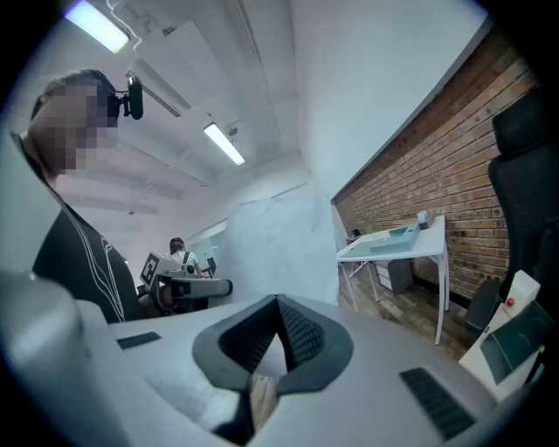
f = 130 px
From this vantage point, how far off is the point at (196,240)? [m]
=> 3.74
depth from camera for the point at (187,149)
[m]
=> 2.15
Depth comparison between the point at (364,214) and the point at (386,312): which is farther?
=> point at (364,214)
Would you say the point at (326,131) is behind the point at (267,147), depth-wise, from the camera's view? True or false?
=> false
